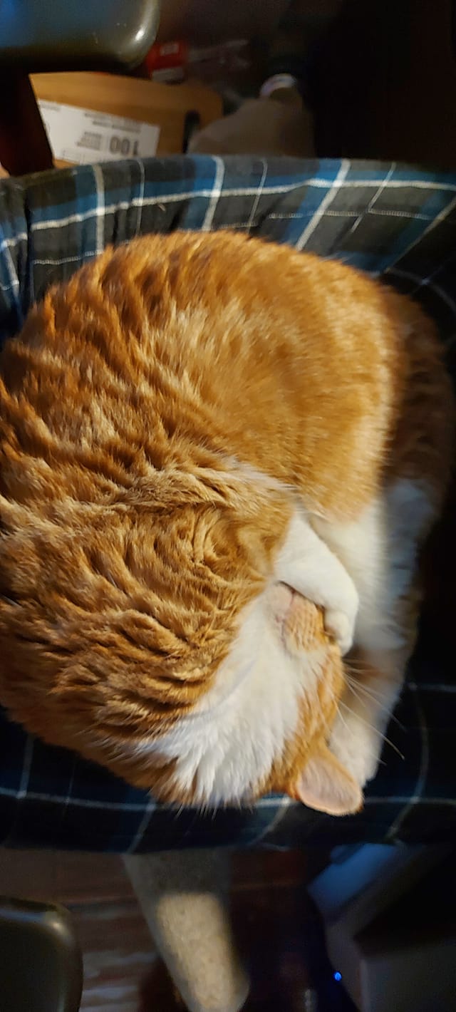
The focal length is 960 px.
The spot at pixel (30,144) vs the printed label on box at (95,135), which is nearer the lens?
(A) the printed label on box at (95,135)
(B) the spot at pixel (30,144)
(B) the spot at pixel (30,144)
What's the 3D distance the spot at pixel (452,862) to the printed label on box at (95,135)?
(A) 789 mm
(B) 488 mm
(A) 789 mm
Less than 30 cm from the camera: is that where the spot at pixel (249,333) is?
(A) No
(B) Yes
(A) No
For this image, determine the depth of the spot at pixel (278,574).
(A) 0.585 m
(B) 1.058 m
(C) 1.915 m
(A) 0.585 m
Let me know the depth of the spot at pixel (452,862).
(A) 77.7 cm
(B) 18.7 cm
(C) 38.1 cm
(A) 77.7 cm
